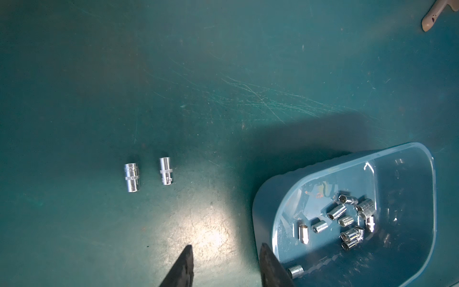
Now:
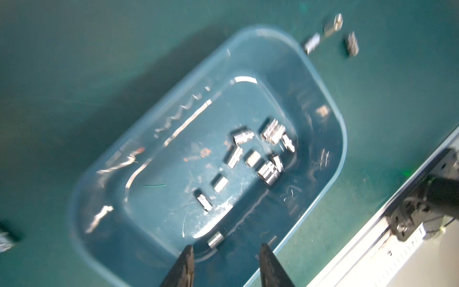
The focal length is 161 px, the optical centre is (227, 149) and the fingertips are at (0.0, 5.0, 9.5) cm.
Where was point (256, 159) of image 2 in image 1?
[346, 222]
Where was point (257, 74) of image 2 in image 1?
[375, 167]
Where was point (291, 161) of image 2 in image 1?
[366, 239]
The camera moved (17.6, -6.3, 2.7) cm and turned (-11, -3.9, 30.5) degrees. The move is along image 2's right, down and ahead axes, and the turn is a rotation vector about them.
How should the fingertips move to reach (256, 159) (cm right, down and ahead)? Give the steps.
Same point in image 1: (346, 222)
Lens distortion: small
Corrected for the turn = (346, 222) rotated by (11, 3.9, -30.5) degrees = (373, 118)
Disparity in x = 373 - 256 = 117 px
Pixels from centre = 373 - 227 = 146 px
Depth = (focal length · move right - pixels from centre · move ahead) / disparity = (161 · 17.6 - 146 · 2.7) / 117 = (2833.6 - 394.2) / 117 = 2439.4 / 117 = 20.8 cm
Right of the camera = (x - centre x) · depth / focal length = (256 - 227) · 20.8 / 161 = 3.7 cm
Down from the camera = (y - centre y) · depth / focal length = (159 - 149) · 20.8 / 161 = 1.3 cm
From the fingertips = (right, down, depth) - fingertips = (3.7, 1.3, 20.8) - (0.0, 5.0, 9.5) = (3.7, -3.7, 11.3) cm
If I closed now, would that point be between the fingertips? no
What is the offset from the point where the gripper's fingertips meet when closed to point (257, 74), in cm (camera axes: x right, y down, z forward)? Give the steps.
Same point in image 1: (375, 167)
Lens distortion: small
Corrected for the turn = (375, 167) rotated by (11, 3.9, -30.5) degrees = (382, 48)
Disparity in x = 382 - 257 = 125 px
Pixels from centre = 382 - 227 = 155 px
Depth = (focal length · move right - pixels from centre · move ahead) / disparity = (161 · 17.6 - 155 · 2.7) / 125 = (2833.6 - 418.5) / 125 = 2415.1 / 125 = 19.3 cm
Right of the camera ≈ 3.6 cm
Down from the camera ≈ -8.4 cm
From the fingertips = (right, down, depth) - fingertips = (3.6, -8.4, 19.3) - (0.0, 5.0, 9.5) = (3.6, -13.4, 9.8) cm
If I closed now, would that point be between the fingertips? no
